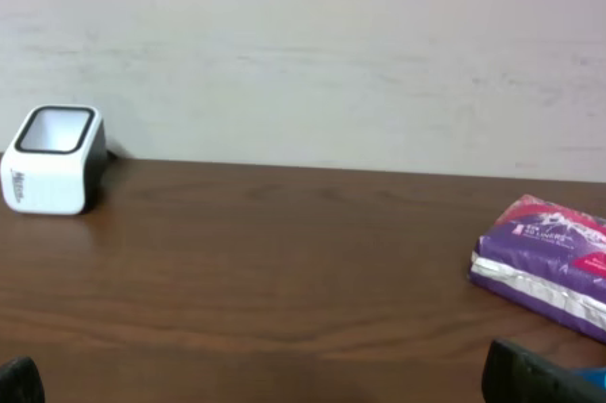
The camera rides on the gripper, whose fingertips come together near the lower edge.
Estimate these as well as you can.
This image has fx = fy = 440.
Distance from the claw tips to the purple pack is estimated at 35cm.
